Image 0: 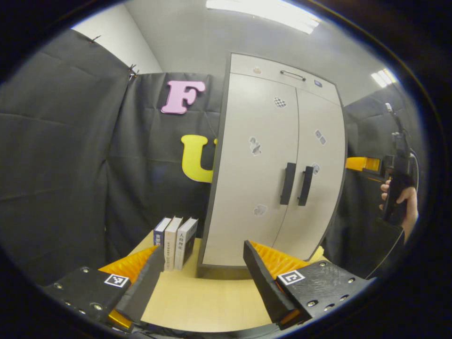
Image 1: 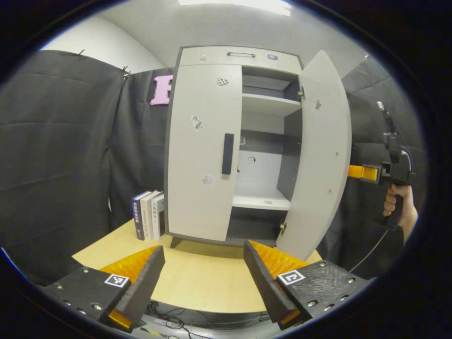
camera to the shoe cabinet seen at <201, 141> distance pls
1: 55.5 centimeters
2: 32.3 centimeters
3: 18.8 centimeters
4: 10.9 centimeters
1: 55.5 centimeters
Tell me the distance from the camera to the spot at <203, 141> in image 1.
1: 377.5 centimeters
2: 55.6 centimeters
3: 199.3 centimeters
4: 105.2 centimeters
2: 55.6 centimeters
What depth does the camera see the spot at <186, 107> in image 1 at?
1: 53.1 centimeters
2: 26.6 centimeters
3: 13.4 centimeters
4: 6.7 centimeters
1: 53.1 centimeters
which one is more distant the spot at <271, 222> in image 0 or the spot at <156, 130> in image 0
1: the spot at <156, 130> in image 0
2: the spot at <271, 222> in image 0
1: the spot at <156, 130> in image 0
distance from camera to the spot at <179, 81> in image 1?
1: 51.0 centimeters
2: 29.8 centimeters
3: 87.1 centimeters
1: 51.0 centimeters
